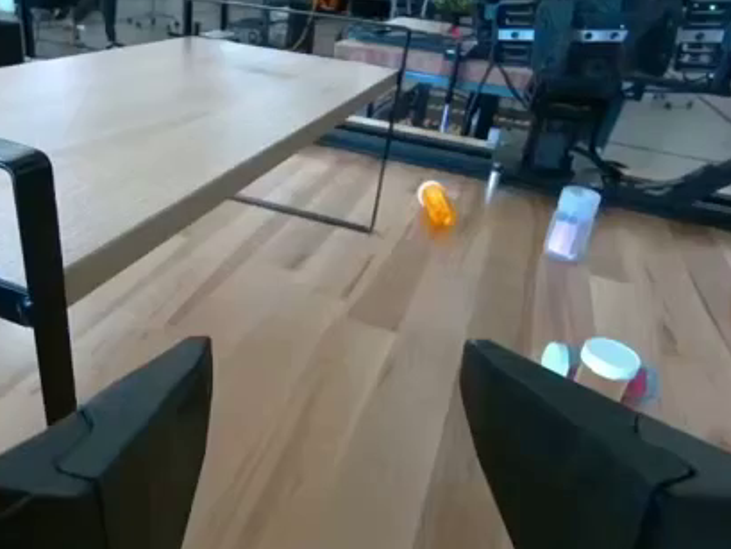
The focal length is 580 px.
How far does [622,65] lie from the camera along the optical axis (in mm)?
541

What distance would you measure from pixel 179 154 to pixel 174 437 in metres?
0.177

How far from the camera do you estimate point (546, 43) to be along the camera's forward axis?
0.550 meters

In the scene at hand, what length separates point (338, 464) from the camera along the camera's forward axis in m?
0.297

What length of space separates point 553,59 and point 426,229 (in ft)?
0.640

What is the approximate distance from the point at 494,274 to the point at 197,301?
250 mm

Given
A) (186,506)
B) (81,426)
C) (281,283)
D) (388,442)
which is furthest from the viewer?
(281,283)

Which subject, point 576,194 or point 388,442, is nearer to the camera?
point 388,442

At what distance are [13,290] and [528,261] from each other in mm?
470

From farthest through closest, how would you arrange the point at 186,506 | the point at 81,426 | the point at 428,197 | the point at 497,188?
the point at 497,188 → the point at 428,197 → the point at 186,506 → the point at 81,426

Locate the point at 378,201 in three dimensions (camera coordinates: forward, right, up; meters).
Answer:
(0.603, 0.011, 0.076)

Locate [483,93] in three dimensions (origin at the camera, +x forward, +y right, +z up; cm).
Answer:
(181.8, 35.5, 55.4)

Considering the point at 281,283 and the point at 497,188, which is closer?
the point at 281,283

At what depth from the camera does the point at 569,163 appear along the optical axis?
71.0 cm

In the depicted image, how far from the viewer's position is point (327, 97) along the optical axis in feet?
1.179

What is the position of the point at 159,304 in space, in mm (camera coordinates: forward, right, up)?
(391, -144, -21)

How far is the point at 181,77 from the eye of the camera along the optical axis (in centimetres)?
35.4

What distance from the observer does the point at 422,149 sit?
2.465ft

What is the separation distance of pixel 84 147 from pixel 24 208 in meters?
0.122

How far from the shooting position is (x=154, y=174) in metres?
0.208

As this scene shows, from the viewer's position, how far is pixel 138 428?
6.6 centimetres

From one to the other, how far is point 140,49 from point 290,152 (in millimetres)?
239
